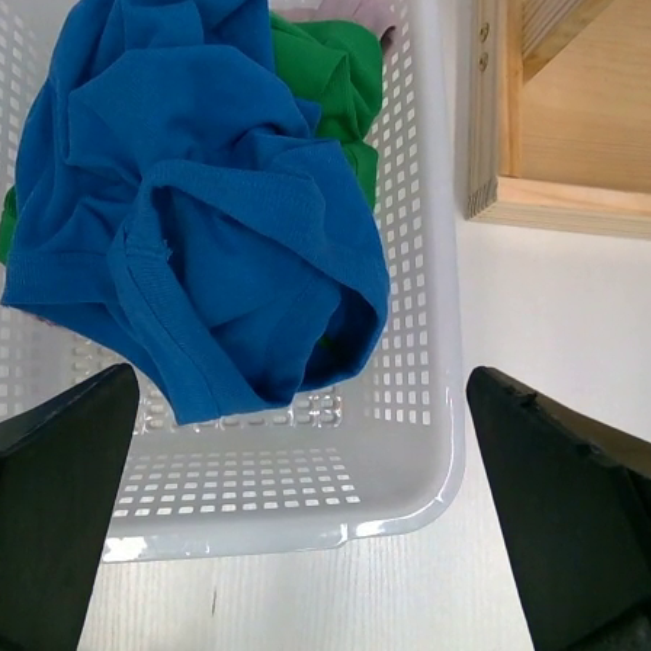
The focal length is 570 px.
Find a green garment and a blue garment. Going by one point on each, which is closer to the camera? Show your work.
Green garment: pixel (330, 61), depth ~ 29.4 cm
Blue garment: pixel (198, 236), depth ~ 24.0 cm
Depths: 24.0 < 29.4
Answer: blue garment
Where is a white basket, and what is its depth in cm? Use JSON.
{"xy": [362, 461], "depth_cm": 32.7}
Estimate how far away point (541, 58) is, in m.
0.366
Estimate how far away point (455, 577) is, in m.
0.374
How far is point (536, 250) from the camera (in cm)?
41.1
